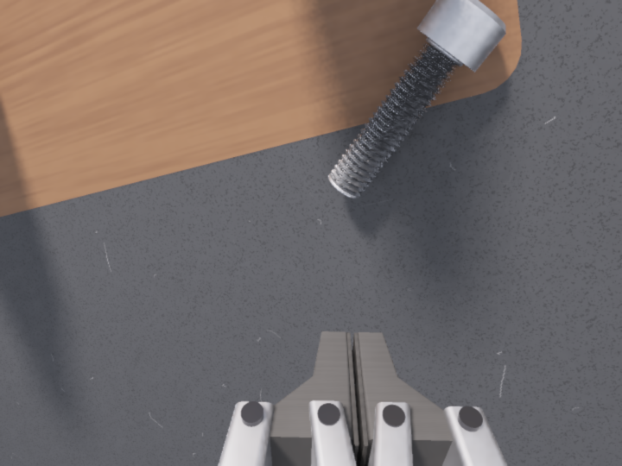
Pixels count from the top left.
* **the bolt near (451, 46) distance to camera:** 0.13 meters
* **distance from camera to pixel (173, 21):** 0.18 meters
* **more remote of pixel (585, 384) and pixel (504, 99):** Pixel (585, 384)
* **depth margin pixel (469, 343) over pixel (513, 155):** 0.03 meters
